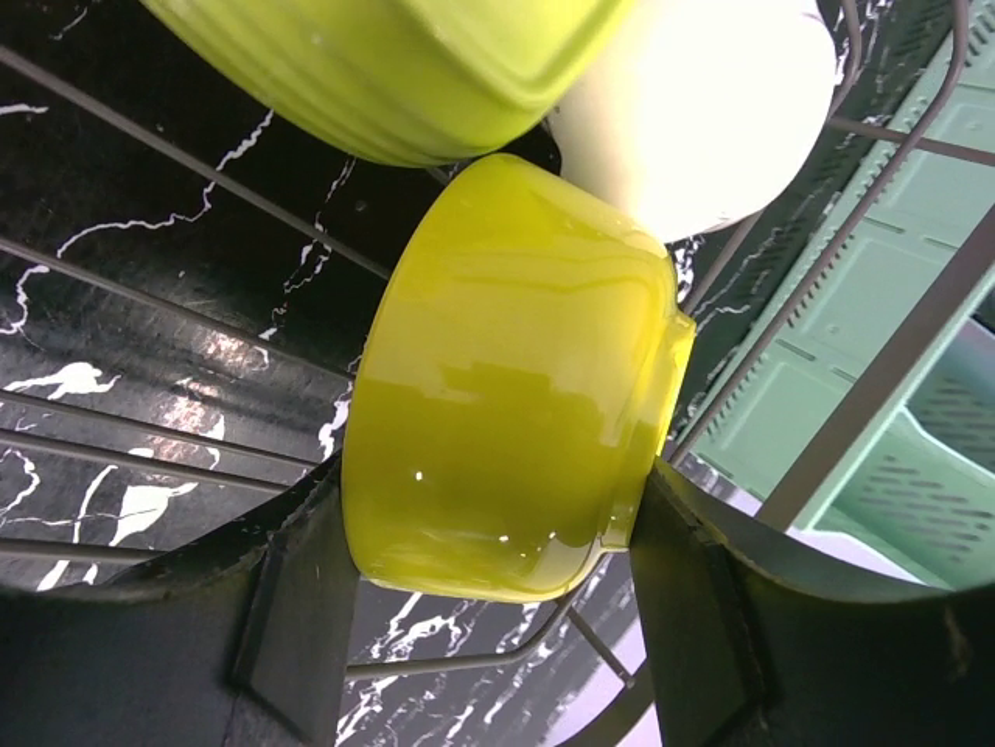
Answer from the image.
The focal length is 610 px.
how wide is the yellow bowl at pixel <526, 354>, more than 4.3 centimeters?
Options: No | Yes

Yes

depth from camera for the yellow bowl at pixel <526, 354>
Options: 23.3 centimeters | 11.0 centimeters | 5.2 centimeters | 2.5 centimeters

11.0 centimeters

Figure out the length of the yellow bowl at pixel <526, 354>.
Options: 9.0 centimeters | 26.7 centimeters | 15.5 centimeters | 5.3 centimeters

9.0 centimeters

